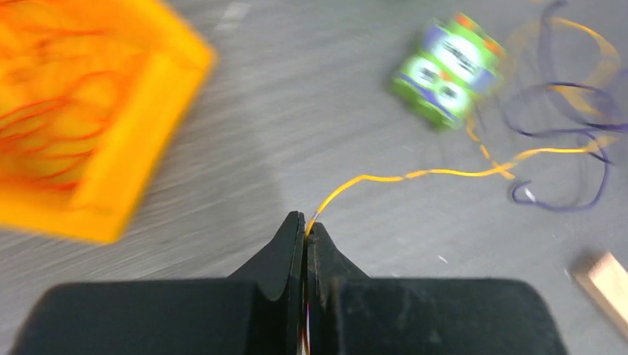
Need depth of pixel (x=305, y=178) from the camera.
(a) 104.0 cm
(b) 48.8 cm
(c) 221.7 cm
(d) 22.9 cm
Answer:
d
Depth estimate for pixel (x=93, y=59), please.
(a) 13.4 cm
(b) 21.6 cm
(c) 34.8 cm
(d) 8.3 cm
Answer:
b
Would pixel (x=491, y=170) be more than 10 cm from the camera in this shot?
(a) No
(b) Yes
Answer:
b
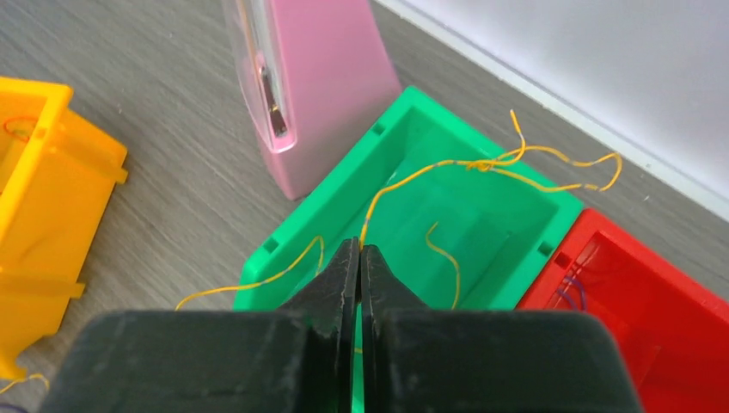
Need depth of pixel (x=197, y=235) from the camera.
(a) 28.1 cm
(b) 78.7 cm
(c) 47.0 cm
(d) 16.8 cm
Answer:
a
Depth estimate for pixel (x=641, y=349), please.
(a) 13.6 cm
(b) 23.5 cm
(c) 7.8 cm
Answer:
b
Would pixel (x=520, y=188) be more than 30 cm from the camera in this shot?
(a) No
(b) Yes
Answer:
a
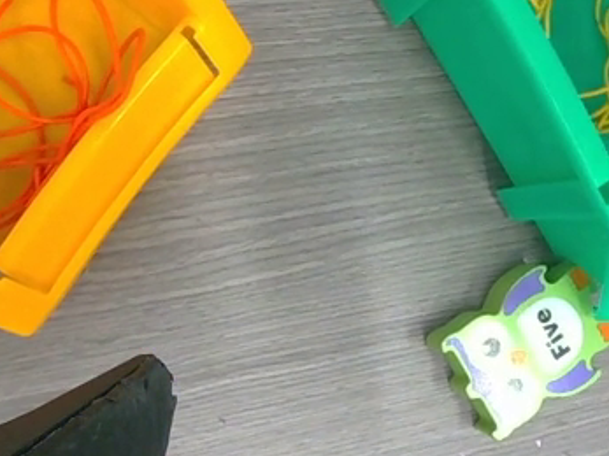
Need depth of pixel (x=604, y=65) from the camera.
(a) 49.7 cm
(b) 78.9 cm
(c) 31.3 cm
(d) 19.7 cm
Answer:
c
Depth estimate for pixel (x=351, y=53), please.
(a) 29.8 cm
(b) 15.2 cm
Answer:
a
Would pixel (x=494, y=13) be more than 43 cm from the camera in this shot?
(a) Yes
(b) No
Answer:
b
